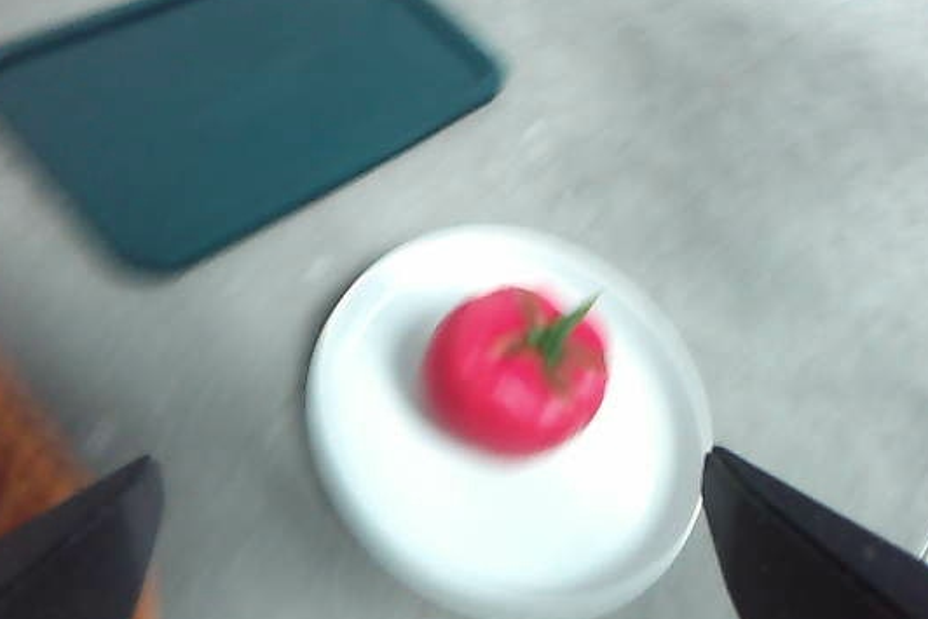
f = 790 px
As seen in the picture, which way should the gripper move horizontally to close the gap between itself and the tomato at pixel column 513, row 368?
right
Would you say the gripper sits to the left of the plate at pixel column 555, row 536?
yes
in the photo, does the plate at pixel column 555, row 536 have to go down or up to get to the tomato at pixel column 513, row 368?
up
